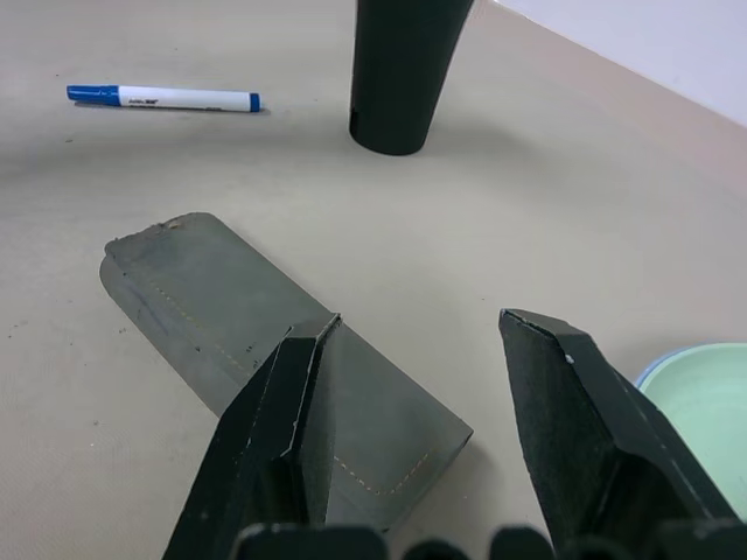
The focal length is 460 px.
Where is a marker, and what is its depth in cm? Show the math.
Pixel: (118, 96)
Edges: (66, 93), (259, 102)
Apparent size = √((259 − 66)² + (102 − 93)²) = 193 px
Physical size ≈ 12.3 cm
Depth = focal length × physical size ÷ apparent size = 460 × 12.3 ÷ 193 = 29.3 cm
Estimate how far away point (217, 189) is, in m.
0.259
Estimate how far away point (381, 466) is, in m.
0.143
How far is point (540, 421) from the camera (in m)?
0.080
